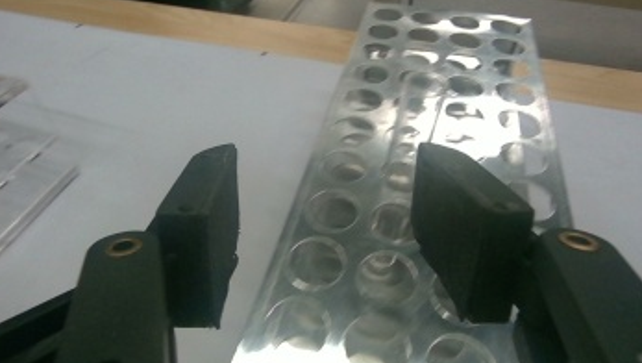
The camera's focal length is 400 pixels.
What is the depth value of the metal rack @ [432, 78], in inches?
Approximately 8.2 inches.

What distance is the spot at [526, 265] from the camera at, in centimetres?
Approximately 7.7 centimetres.

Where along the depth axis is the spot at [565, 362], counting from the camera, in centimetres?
Approximately 6.6 centimetres.

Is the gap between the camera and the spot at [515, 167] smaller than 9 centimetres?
No.

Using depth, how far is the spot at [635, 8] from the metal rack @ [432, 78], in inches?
Approximately 56.1 inches.

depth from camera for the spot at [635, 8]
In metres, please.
Approximately 1.239 metres.

